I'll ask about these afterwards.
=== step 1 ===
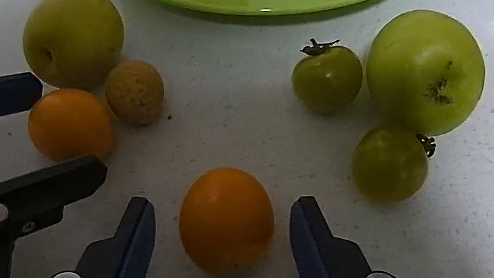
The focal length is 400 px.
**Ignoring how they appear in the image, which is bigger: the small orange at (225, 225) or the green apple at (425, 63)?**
green apple

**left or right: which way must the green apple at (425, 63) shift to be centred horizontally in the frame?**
left

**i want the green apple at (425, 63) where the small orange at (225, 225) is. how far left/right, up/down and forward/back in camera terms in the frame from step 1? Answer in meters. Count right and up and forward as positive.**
-0.070, -0.048, -0.018

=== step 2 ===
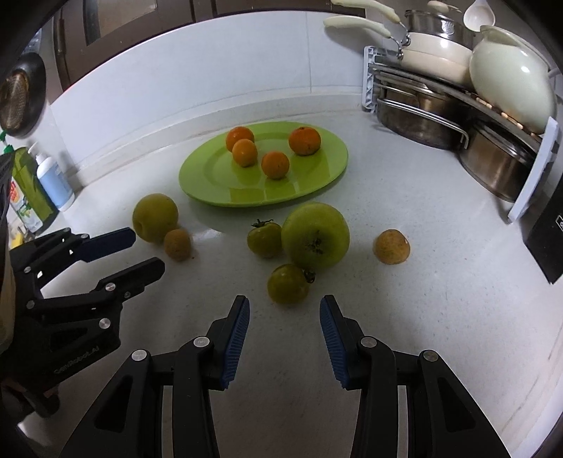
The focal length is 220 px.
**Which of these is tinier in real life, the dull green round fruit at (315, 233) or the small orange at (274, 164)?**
small orange

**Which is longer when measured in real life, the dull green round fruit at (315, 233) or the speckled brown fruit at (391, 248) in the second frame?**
dull green round fruit

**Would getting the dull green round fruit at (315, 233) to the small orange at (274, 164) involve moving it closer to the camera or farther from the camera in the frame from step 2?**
farther

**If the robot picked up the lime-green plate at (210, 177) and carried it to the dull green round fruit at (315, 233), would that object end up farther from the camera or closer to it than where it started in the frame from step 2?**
closer

